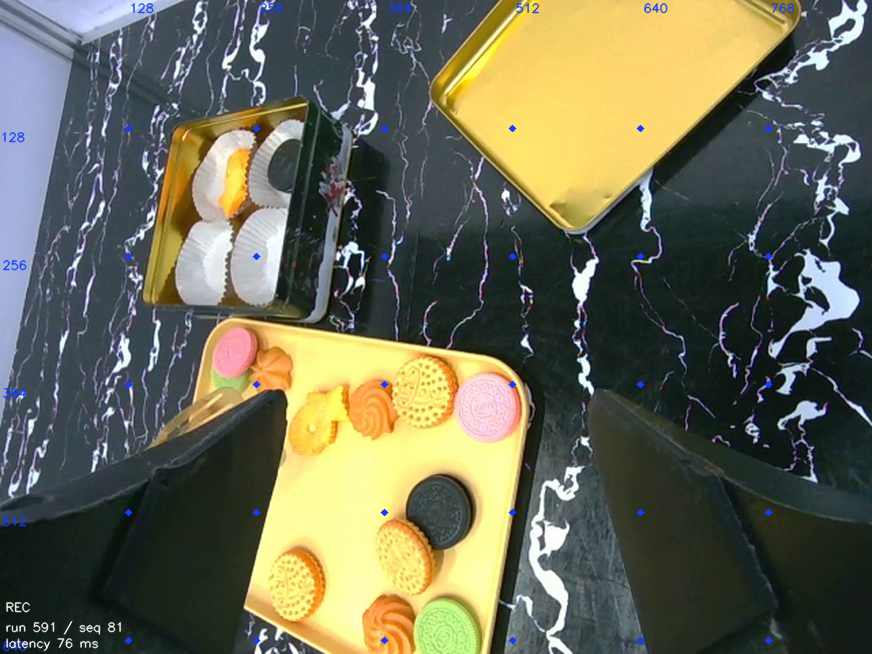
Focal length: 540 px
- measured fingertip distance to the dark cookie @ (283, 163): 36.8 cm
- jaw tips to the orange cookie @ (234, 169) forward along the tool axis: 34.2 cm
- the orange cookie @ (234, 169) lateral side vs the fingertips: left
